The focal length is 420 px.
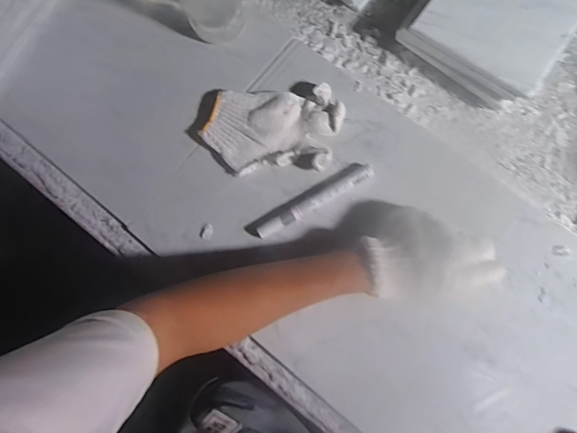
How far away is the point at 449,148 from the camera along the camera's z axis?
47.3cm

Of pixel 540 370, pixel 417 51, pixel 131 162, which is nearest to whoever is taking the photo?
pixel 540 370

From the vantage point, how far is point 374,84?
0.500 metres

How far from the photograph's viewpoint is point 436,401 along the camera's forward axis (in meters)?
0.418

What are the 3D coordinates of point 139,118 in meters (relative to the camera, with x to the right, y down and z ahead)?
(-0.178, -0.120, 0.528)

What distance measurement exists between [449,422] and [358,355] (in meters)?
0.113

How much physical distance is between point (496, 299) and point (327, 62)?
340mm

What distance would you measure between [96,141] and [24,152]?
10.2 cm

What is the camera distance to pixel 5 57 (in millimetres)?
557

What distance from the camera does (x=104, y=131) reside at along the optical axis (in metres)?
0.527

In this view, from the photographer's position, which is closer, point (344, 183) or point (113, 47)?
point (344, 183)

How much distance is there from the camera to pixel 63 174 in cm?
53.3

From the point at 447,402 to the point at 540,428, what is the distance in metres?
0.092

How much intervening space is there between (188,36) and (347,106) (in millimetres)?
221

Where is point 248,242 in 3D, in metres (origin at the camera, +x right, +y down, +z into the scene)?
(-0.043, 0.029, 0.477)

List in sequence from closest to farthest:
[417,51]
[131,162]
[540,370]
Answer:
[540,370]
[417,51]
[131,162]

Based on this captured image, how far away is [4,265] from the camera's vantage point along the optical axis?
5.256 ft

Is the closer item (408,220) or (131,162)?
(408,220)

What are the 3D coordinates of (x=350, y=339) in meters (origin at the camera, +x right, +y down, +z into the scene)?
(0.066, 0.129, 0.439)

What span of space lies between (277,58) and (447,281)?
33.2 centimetres

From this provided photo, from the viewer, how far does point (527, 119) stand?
0.467 meters

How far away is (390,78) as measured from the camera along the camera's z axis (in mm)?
500

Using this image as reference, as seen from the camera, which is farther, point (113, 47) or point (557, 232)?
point (113, 47)
